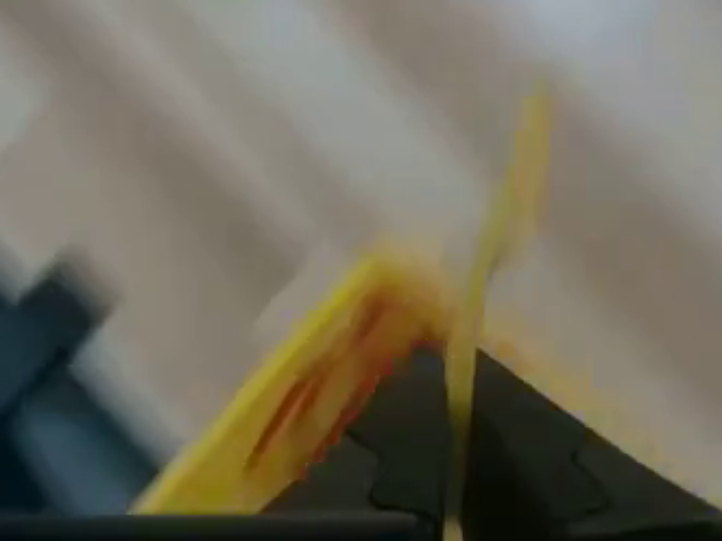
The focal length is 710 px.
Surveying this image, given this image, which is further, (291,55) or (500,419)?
(291,55)

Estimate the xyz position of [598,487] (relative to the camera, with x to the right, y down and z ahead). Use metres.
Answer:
(0.021, 0.019, 0.064)

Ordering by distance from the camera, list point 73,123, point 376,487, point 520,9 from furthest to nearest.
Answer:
point 73,123, point 520,9, point 376,487

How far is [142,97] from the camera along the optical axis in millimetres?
236

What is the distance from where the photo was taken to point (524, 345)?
226mm

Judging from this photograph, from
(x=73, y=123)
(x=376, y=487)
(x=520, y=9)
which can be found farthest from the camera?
(x=73, y=123)

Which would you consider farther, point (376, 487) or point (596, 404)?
point (596, 404)

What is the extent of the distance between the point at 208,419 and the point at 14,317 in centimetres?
7.4

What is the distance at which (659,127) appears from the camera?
212 millimetres

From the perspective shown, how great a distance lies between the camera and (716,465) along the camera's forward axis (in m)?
0.22

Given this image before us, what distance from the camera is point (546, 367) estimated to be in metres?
0.23

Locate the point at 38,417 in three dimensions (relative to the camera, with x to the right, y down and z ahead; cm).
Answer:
(-11.4, 5.2, 25.5)

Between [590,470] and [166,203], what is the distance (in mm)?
197

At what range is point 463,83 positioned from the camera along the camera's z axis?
22.0 cm

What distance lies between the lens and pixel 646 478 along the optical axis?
2.58 inches

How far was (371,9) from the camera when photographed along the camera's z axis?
222 mm

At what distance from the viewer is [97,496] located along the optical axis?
0.26 meters

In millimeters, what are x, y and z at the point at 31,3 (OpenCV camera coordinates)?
(-111, -90, 238)

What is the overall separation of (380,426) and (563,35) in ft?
0.57

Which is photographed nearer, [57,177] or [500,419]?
[500,419]

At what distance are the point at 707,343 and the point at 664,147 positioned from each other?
2.45 inches

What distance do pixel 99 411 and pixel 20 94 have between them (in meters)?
0.11
